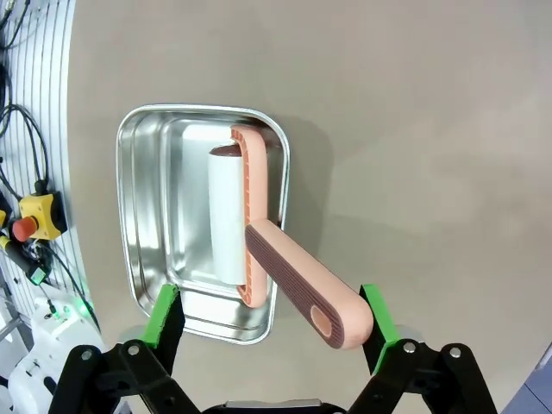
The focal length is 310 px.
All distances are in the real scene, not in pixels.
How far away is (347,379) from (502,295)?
190 millimetres

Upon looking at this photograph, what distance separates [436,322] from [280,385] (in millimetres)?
191

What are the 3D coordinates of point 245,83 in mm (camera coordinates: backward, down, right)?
(-229, -100, -25)

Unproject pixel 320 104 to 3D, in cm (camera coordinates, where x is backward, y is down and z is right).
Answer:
(-22.5, -8.1, 3.2)

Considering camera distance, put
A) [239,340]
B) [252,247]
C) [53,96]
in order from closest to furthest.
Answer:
[252,247] < [239,340] < [53,96]

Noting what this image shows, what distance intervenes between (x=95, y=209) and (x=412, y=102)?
1.041 ft

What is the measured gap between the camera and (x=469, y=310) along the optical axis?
259mm

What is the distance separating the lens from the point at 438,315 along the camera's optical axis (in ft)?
0.87

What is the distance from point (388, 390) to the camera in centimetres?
7.9

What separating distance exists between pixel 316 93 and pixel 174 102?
0.388ft

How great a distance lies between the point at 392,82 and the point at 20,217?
0.73m

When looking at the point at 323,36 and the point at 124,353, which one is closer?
the point at 124,353

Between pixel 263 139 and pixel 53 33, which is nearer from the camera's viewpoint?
pixel 263 139

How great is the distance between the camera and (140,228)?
24.7 centimetres

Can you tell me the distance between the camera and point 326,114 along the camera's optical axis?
227 millimetres

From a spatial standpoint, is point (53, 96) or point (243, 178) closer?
point (243, 178)

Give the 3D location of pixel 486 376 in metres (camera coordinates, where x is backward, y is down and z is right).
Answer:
(-0.282, 0.200, 0.255)

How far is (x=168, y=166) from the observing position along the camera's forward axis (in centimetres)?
26.1

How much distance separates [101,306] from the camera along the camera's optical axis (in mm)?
344

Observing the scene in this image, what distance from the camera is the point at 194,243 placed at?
284 mm

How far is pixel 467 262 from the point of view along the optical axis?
24.4 cm

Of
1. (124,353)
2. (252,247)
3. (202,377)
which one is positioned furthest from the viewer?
(202,377)

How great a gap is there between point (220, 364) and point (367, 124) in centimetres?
30.2
